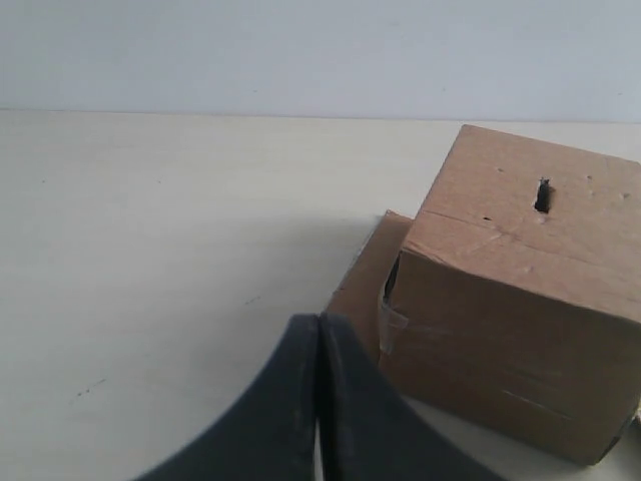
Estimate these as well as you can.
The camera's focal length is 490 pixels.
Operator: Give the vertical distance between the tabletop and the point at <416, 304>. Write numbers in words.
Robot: Eight centimetres
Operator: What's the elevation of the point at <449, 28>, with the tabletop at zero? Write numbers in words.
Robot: Twelve centimetres
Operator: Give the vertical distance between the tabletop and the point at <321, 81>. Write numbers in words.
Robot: Five centimetres
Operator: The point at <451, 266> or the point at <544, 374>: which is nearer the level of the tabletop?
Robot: The point at <544, 374>
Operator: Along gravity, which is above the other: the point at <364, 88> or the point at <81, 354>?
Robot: The point at <364, 88>
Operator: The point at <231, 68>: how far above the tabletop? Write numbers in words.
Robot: Six centimetres
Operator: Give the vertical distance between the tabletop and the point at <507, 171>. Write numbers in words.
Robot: Eleven centimetres
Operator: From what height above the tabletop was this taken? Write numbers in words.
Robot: Twenty-seven centimetres
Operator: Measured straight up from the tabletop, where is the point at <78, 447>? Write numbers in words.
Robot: Zero centimetres
